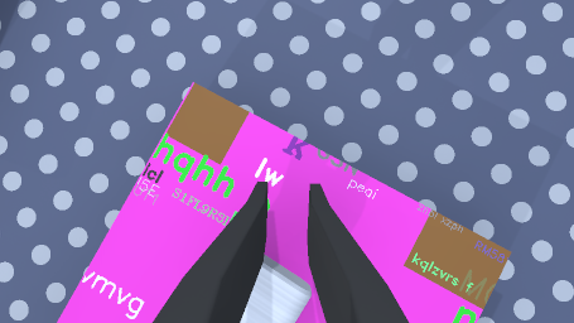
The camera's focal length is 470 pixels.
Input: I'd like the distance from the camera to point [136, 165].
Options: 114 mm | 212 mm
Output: 212 mm
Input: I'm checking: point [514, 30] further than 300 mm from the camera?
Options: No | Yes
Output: No
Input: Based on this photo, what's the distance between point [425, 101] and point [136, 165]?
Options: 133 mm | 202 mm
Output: 133 mm
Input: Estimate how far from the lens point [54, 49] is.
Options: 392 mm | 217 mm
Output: 217 mm
